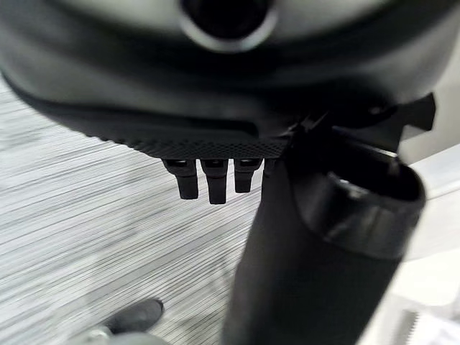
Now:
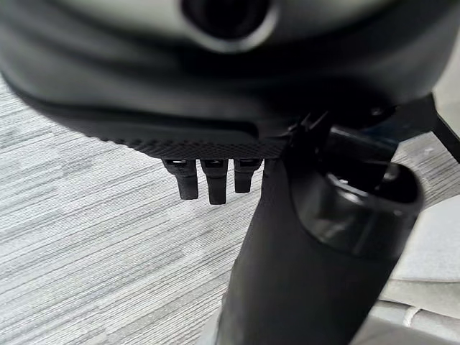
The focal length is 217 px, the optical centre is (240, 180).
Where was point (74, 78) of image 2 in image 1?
on the gripper
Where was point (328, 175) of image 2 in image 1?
on the gripper
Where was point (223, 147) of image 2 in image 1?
on the gripper
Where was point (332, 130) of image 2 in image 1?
on the gripper
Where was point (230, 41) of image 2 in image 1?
on the gripper
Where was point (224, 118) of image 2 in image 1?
on the gripper
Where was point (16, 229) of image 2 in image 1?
out of view
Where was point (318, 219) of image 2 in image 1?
on the gripper
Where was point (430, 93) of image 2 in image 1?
on the gripper
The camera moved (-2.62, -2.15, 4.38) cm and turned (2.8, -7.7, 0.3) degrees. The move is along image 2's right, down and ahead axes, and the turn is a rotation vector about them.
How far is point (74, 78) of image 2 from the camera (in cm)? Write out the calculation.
Match in image 1: it moves with the camera, so can't triangulate
Estimated depth ≈ 5.0 cm
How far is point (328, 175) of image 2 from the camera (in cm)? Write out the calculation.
Match in image 1: it moves with the camera, so can't triangulate
Estimated depth ≈ 6.2 cm
